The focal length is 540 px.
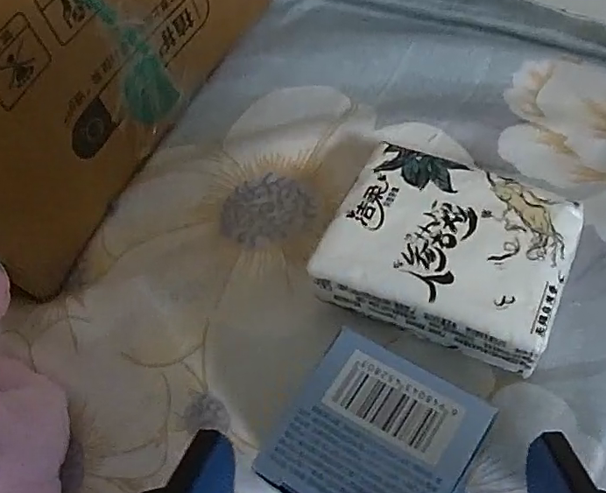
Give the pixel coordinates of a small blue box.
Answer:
[376,447]

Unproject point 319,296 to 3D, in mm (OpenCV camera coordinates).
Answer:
(5, 15, 156)

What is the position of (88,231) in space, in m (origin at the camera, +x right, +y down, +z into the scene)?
(-0.084, -0.007, 0.197)

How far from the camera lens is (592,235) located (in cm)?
14.9

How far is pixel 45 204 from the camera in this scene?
17.8cm

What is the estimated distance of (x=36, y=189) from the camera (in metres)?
0.173

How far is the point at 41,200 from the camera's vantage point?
0.176 meters

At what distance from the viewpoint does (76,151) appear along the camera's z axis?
184 millimetres

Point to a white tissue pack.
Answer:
(447, 255)

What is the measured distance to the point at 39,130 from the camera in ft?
0.551

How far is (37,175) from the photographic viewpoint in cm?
17.2

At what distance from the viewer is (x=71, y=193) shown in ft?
0.613
